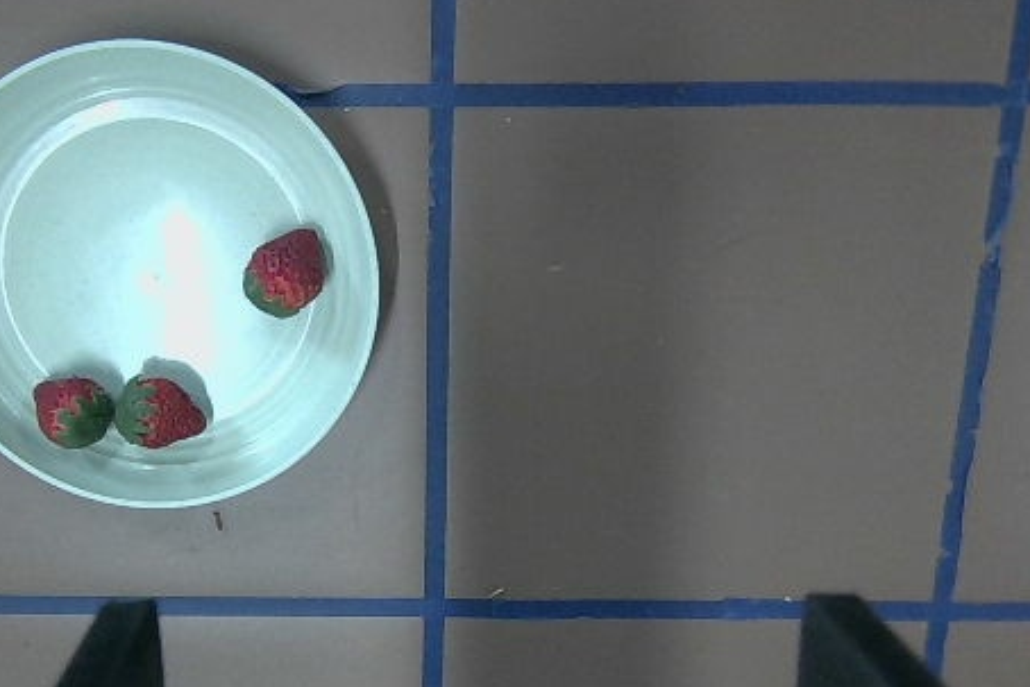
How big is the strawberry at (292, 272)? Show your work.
Real size ≈ 3.5 cm
Edges: (246, 294), (322, 259)
Size in pixels = sqrt((322 - 246)^2 + (294 - 259)^2) = 84 px
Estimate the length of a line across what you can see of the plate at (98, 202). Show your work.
Real size ≈ 19.7 cm
Edges: (144, 41), (144, 506)
Size in pixels = 506 - 41 = 465 px
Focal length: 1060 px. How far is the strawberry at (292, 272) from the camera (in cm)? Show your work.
Depth = focal length * real size / size in pixels = 1060 * 3.5 / 84 = 44.2 cm
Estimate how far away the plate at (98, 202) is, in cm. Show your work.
Depth = focal length * real size / size in pixels = 1060 * 19.7 / 465 = 44.9 cm
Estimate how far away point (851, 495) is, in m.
0.48
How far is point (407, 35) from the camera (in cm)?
43.7
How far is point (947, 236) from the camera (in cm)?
45.3
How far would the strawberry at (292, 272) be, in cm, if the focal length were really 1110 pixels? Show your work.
Depth = focal length * real size / size in pixels = 1110 * 3.5 / 84 = 46.2 cm
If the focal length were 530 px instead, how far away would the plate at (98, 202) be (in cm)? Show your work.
Depth = focal length * real size / size in pixels = 530 * 19.7 / 465 = 22.5 cm
